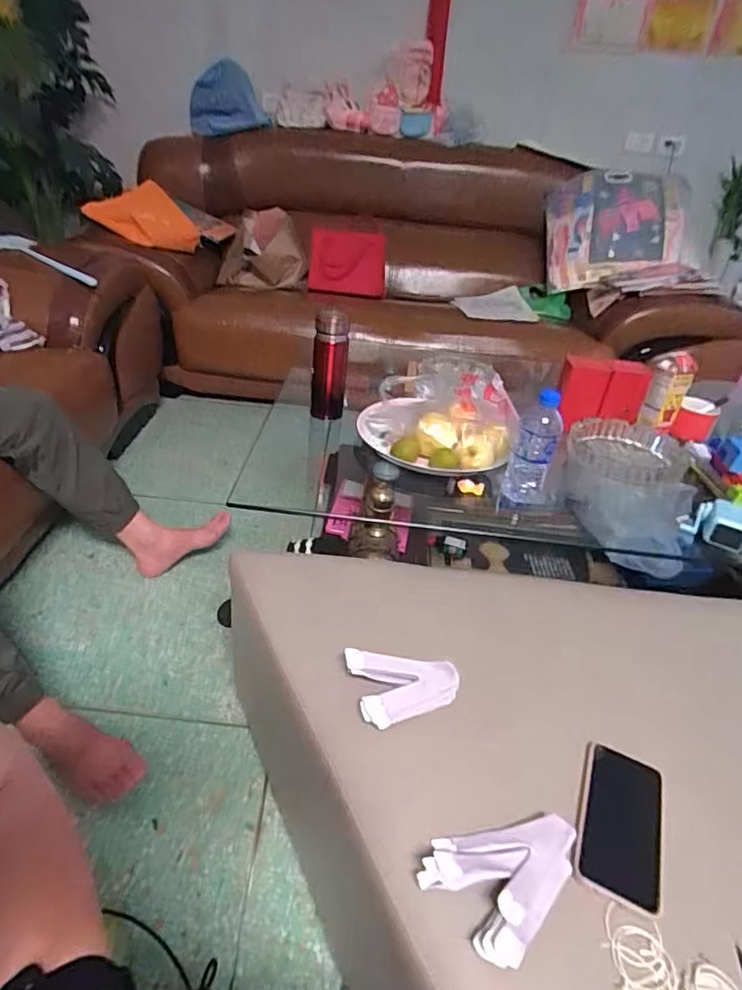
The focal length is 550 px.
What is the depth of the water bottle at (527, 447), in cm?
96.4
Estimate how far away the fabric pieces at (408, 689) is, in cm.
62.9
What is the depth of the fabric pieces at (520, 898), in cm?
50.4
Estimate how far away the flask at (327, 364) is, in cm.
111.7
